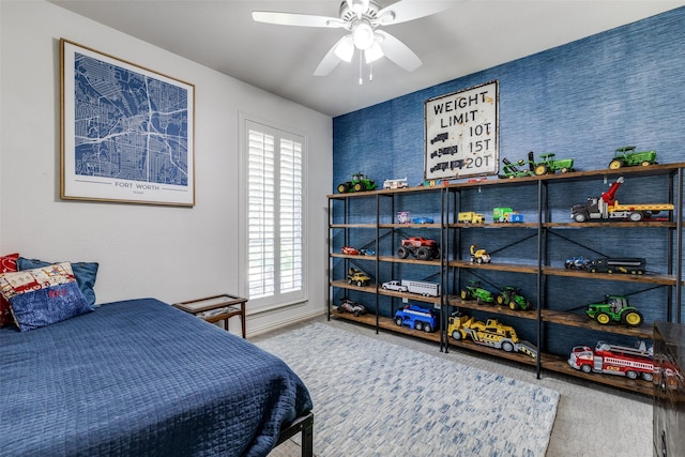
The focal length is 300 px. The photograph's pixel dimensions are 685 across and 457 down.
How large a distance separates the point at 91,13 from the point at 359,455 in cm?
348

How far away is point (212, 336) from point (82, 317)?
1.02m

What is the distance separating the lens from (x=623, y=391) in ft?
7.32

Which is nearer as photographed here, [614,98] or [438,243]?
[614,98]

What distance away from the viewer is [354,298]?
4.19 m

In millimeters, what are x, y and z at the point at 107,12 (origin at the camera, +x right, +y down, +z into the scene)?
(-1739, -1601, 2238)

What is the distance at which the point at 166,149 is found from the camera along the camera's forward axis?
2.72 m

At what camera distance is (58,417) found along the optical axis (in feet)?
2.91

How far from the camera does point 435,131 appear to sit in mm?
3395

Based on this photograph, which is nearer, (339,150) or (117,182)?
(117,182)

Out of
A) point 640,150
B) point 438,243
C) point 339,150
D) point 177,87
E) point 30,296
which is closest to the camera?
point 30,296

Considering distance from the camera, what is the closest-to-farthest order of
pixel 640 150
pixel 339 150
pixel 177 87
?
pixel 640 150 → pixel 177 87 → pixel 339 150

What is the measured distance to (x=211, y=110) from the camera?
3.07 m

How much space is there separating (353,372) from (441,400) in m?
0.71

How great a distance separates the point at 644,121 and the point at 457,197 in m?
1.50

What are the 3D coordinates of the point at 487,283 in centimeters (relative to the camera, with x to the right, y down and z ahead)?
(147, 55, 307)

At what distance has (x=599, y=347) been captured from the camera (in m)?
2.37

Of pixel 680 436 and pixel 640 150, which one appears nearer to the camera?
pixel 680 436

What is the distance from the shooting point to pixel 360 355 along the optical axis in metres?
2.83

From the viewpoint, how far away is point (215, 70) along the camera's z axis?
3.09 metres

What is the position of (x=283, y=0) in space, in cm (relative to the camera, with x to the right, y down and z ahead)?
(-41, -157, 209)

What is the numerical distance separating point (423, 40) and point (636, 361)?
2.94m

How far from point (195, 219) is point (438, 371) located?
8.58ft
